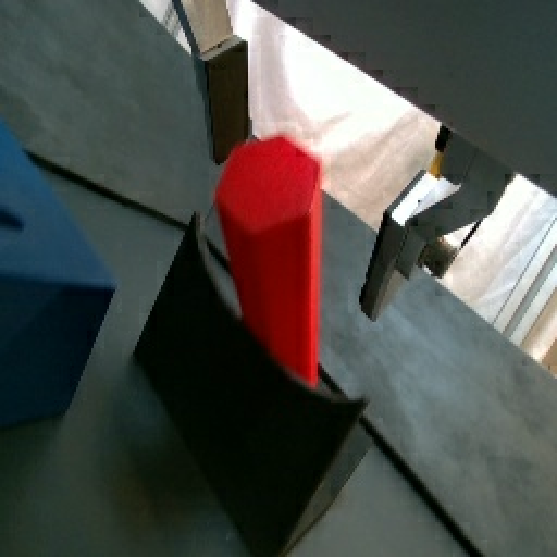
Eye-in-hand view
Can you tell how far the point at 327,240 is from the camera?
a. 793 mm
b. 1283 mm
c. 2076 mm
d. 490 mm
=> d. 490 mm
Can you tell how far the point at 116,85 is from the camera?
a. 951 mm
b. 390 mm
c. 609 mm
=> b. 390 mm
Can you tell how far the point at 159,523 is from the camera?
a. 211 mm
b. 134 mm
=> b. 134 mm
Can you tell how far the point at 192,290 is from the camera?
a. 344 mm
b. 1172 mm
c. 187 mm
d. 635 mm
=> c. 187 mm
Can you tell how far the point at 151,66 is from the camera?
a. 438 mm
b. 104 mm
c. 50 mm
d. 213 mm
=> a. 438 mm
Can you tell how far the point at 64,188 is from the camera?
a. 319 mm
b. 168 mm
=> a. 319 mm
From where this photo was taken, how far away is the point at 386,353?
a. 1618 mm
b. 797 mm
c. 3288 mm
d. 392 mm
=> d. 392 mm
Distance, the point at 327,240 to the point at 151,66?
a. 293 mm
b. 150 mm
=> a. 293 mm
